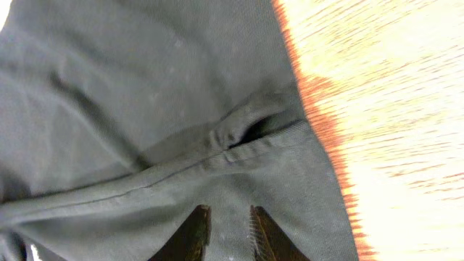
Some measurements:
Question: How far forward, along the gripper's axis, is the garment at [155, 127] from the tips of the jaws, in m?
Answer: 0.093

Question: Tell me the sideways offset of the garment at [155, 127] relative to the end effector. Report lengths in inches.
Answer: 2.3 to the left

